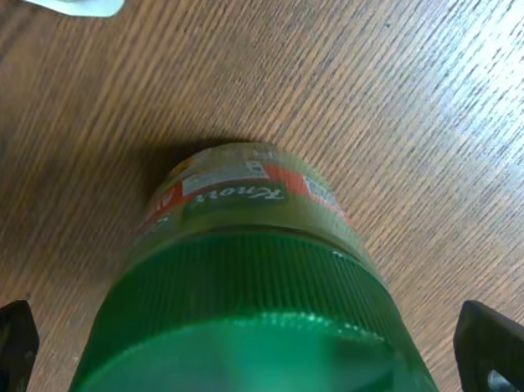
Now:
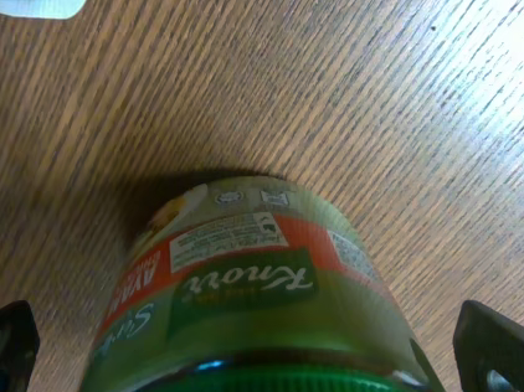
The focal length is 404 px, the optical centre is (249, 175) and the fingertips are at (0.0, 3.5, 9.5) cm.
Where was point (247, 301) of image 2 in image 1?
[237, 203]
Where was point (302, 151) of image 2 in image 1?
[287, 124]
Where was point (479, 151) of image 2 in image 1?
[433, 126]
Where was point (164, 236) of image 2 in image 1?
[178, 179]
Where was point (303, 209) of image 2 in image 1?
[285, 161]
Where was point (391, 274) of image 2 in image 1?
[366, 233]
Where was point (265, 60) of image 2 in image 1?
[257, 50]
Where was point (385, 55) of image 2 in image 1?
[351, 47]
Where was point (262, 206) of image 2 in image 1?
[252, 158]
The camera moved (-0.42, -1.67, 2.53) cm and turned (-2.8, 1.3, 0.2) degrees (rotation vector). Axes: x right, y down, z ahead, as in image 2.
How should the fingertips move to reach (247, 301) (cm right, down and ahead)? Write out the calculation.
Match in image 1: (237, 203)
Lens distortion: small
Corrected for the turn = (237, 203) rotated by (2.8, -1.3, -0.2) degrees = (228, 183)
Parallax in y = 183 - 301 = -118 px
Pixels from centre = 183 - 175 = 8 px
Depth = (focal length * move down - pixels from centre * move ahead) / parallax = (404 * (-1.67) - 8 * 2.53) / (-118) = (-674.68 - 20.24) / (-118) = -694.92 / (-118) = 5.9 cm
Right of the camera = (x - centre x) * depth / focal length = (247 - 249) * 5.9 / 404 = 0.0 cm
Down from the camera = (y - centre y) * depth / focal length = (301 - 175) * 5.9 / 404 = 1.8 cm
From the fingertips = (right, down, depth) - fingertips = (0.0, 1.8, 5.9) - (0.0, 3.5, 9.5) = (0.0, -1.7, -3.6) cm
Between the fingers? no
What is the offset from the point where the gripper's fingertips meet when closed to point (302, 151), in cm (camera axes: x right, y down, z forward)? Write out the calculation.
Match in image 1: (287, 124)
Lens distortion: small
Corrected for the turn = (287, 124) rotated by (2.8, -1.3, -0.2) degrees = (278, 104)
Parallax in y = 104 - 151 = -47 px
Pixels from centre = 104 - 175 = -71 px
Depth = (focal length * move down - pixels from centre * move ahead) / parallax = (404 * (-1.67) - (-71) * 2.53) / (-47) = (-674.68 - (-179.63)) / (-47) = -495.05 / (-47) = 10.5 cm
Right of the camera = (x - centre x) * depth / focal length = (302 - 249) * 10.5 / 404 = 1.4 cm
Down from the camera = (y - centre y) * depth / focal length = (151 - 175) * 10.5 / 404 = -0.6 cm
From the fingertips = (right, down, depth) - fingertips = (1.4, -0.6, 10.5) - (0.0, 3.5, 9.5) = (1.4, -4.1, 1.0) cm
Between the fingers? no
